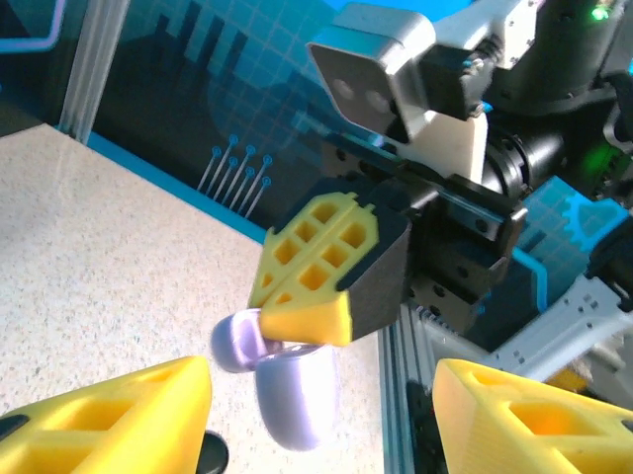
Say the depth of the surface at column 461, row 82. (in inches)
~4.6in.

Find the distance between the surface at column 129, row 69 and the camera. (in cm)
~67.8cm.

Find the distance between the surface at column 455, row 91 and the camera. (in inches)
~4.8in.

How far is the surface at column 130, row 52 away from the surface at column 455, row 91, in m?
~0.710m.

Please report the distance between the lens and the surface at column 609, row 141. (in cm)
~20.4cm.

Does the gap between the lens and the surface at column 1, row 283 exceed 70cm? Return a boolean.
False

